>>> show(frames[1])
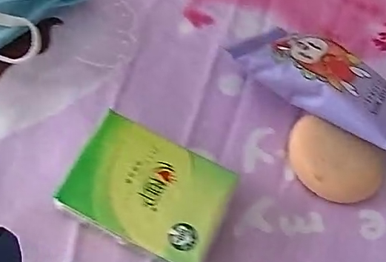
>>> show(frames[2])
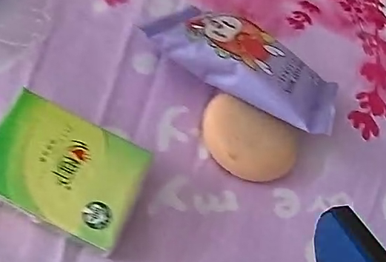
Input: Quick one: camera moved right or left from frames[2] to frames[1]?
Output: Left
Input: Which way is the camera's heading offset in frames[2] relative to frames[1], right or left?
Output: Right
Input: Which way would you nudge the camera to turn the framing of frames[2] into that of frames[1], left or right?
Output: Left
